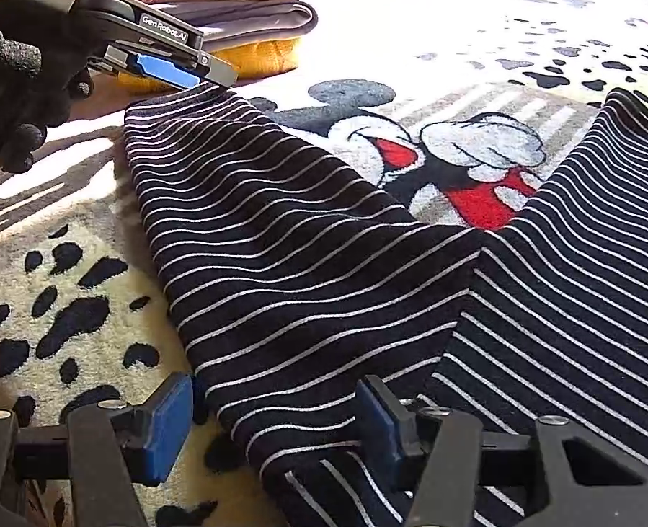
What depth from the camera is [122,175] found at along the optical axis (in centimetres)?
33.1

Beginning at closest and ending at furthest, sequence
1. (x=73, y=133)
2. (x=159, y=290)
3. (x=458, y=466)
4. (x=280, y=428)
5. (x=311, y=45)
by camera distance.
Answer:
1. (x=458, y=466)
2. (x=280, y=428)
3. (x=159, y=290)
4. (x=73, y=133)
5. (x=311, y=45)

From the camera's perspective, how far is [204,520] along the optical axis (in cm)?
15.7

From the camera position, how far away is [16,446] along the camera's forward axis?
0.075 meters

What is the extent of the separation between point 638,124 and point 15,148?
1.307ft

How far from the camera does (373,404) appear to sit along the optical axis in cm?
11.1

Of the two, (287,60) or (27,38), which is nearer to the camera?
(27,38)

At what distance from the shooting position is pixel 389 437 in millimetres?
96

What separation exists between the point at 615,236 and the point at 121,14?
0.284 meters

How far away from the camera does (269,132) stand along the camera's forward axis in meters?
0.300

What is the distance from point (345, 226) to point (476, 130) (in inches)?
6.07

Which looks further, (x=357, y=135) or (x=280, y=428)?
(x=357, y=135)

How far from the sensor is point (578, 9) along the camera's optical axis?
64.8cm

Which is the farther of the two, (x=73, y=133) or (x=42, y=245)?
(x=73, y=133)

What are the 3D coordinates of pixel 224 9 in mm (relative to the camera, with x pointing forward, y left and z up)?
(427, 83, 223)

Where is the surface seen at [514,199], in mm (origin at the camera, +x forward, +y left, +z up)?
(276, -103, 34)

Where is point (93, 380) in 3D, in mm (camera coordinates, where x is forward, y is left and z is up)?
(204, 95, -49)

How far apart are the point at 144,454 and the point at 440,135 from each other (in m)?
0.295

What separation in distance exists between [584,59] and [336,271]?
0.387m

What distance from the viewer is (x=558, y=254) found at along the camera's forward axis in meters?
0.223

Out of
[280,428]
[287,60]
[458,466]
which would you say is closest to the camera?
[458,466]

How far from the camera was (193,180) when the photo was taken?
11.71 inches

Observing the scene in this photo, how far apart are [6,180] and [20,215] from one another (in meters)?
0.068
